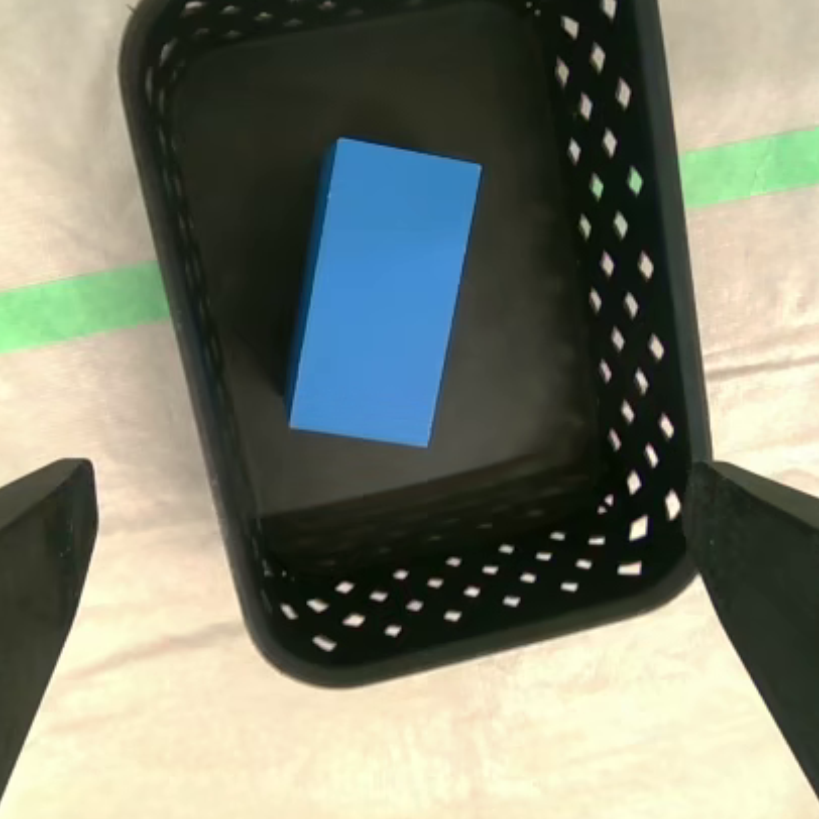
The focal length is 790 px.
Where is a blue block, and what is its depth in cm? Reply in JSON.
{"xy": [394, 206], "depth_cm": 21.3}
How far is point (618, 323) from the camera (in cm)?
24.6
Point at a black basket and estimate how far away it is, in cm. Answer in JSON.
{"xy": [485, 35], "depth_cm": 25.0}
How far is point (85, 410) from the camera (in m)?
0.256
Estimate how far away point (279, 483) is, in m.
0.266
